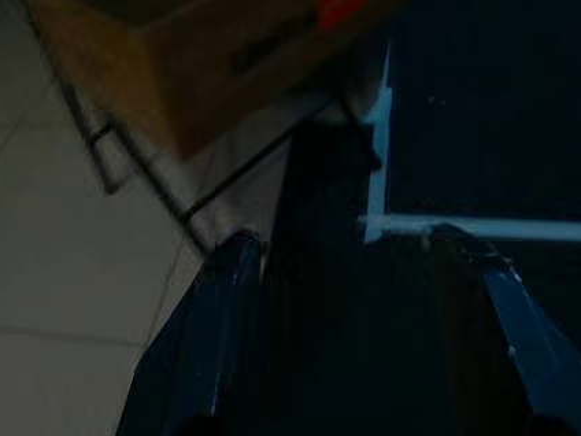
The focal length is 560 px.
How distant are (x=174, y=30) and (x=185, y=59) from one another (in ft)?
0.110

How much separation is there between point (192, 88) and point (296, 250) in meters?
0.460

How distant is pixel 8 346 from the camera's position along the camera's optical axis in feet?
3.184

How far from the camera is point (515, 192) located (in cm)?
99.1

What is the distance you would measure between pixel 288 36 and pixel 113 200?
25.22 inches

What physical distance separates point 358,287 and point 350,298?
2.4 centimetres

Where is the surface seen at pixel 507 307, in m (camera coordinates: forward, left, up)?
(0.076, -0.029, -0.012)

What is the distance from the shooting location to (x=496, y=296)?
7.8 centimetres

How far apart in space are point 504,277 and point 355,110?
1146 millimetres

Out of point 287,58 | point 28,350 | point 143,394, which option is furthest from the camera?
point 28,350

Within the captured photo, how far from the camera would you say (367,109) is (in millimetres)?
1199

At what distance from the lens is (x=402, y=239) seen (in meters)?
0.964

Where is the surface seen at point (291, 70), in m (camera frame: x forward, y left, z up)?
(0.677, -0.002, 0.179)

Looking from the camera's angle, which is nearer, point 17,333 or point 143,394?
point 143,394

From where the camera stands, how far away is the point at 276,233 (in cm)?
101.9

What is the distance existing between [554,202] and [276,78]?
0.577 meters

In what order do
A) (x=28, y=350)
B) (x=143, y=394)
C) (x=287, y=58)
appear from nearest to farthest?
(x=143, y=394) → (x=287, y=58) → (x=28, y=350)

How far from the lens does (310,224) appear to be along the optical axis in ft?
3.341

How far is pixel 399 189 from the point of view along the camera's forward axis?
103.7 centimetres

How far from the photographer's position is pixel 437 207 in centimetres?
99.6

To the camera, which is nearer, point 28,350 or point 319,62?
point 319,62

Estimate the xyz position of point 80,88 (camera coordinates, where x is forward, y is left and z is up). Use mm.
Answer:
(732, 272, 168)
